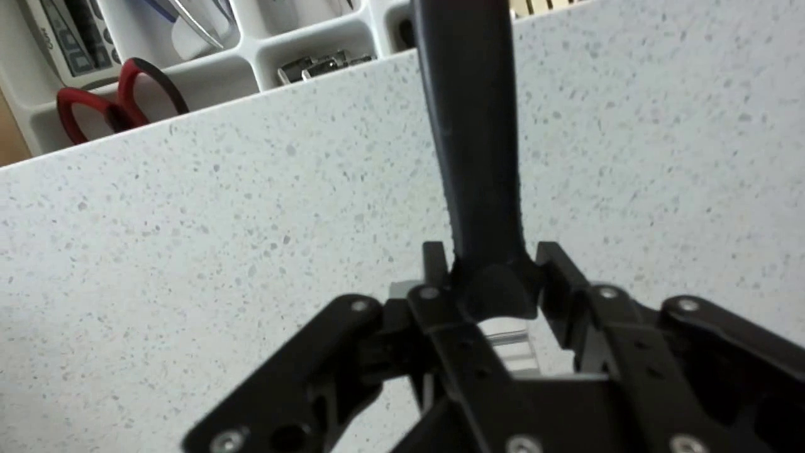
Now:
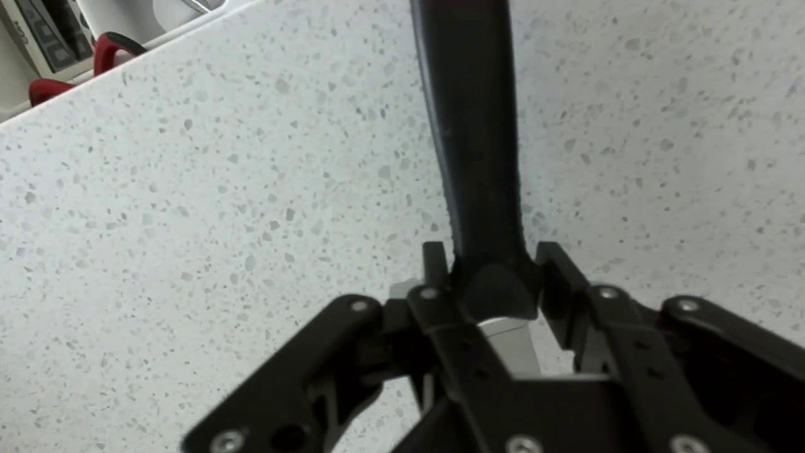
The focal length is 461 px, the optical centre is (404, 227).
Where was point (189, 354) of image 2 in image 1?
[196, 334]
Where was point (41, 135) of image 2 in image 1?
[98, 162]
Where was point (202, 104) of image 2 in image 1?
[229, 155]
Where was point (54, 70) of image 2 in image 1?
[74, 74]
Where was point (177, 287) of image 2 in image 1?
[192, 284]
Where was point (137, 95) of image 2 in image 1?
[179, 143]
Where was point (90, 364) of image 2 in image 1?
[114, 335]
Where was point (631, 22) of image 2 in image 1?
[535, 138]
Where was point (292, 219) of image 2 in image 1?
[286, 243]
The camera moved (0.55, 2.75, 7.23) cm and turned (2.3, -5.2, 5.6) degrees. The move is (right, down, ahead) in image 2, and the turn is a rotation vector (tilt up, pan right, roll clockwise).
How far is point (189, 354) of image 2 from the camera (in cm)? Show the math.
In image 1: (196, 334)
Lens distortion: small
Corrected for the turn = (196, 334) rotated by (-2.3, 5.2, -5.6) degrees = (254, 367)
Disparity in x = 254 - 189 = 65 px
Pixels from centre = 254 - 404 = -150 px
Depth = (focal length * move right - pixels from centre * move ahead) / disparity = (461 * 0.55 - (-150) * 7.23) / 65 = (253.55 - (-1084.5)) / 65 = 1338.05 / 65 = 20.6 cm
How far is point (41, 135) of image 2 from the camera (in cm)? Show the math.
In image 1: (98, 162)
Lens distortion: small
Corrected for the turn = (98, 162) rotated by (-2.3, 5.2, -5.6) degrees = (152, 210)
Disparity in x = 152 - 41 = 111 px
Pixels from centre = 152 - 404 = -252 px
Depth = (focal length * move right - pixels from centre * move ahead) / disparity = (461 * 0.55 - (-252) * 7.23) / 111 = (253.55 - (-1821.96)) / 111 = 2075.51 / 111 = 18.7 cm
